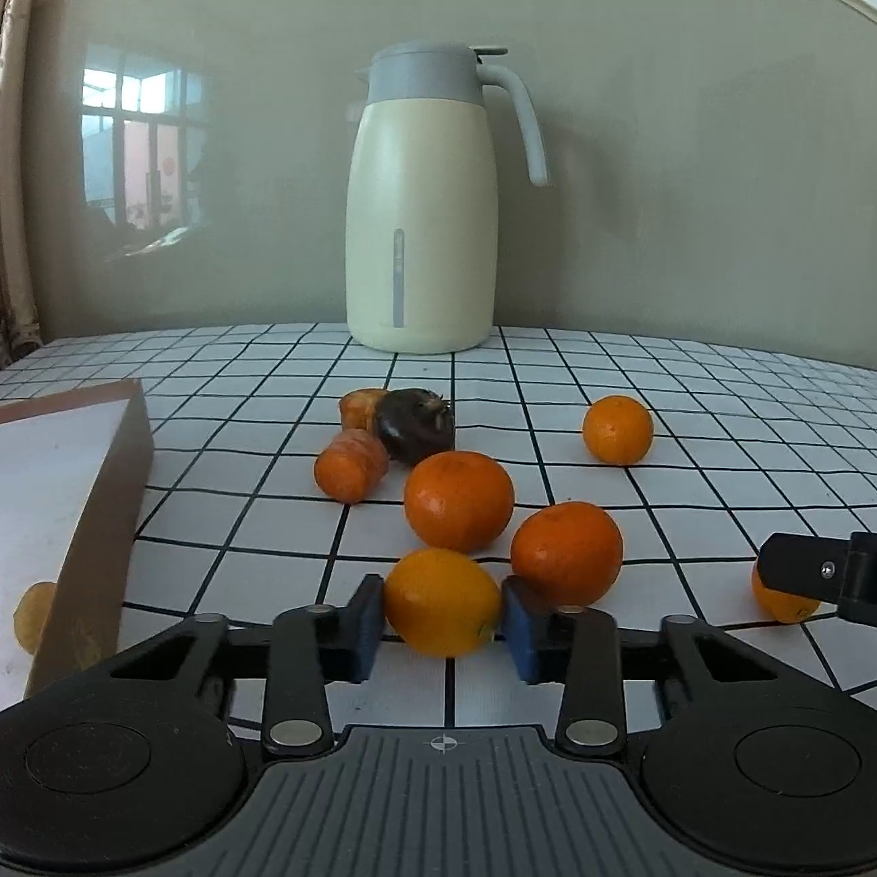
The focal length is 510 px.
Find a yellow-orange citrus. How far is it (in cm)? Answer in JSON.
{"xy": [440, 602], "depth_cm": 13.0}
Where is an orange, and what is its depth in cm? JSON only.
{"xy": [567, 552], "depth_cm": 15.7}
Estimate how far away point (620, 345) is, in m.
0.461
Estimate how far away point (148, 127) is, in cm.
41.2
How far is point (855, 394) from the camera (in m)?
0.399
